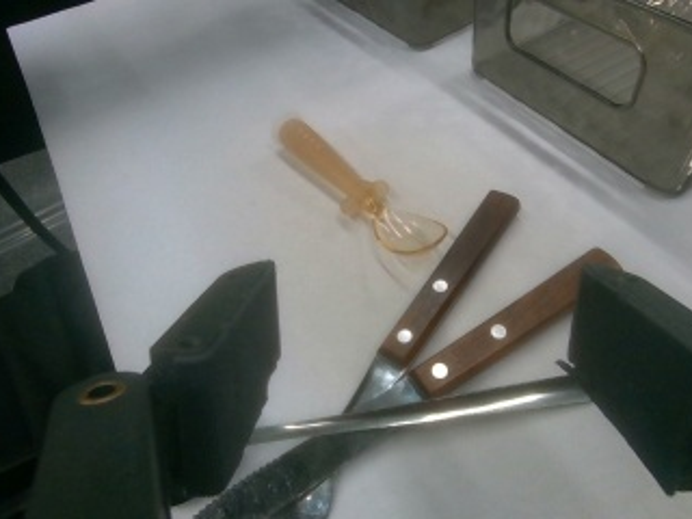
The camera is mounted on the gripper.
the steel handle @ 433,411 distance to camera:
162 mm.
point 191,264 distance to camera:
234 mm.
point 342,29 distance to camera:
352 mm.
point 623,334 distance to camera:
80 mm.
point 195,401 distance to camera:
69 mm.
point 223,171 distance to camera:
273 mm.
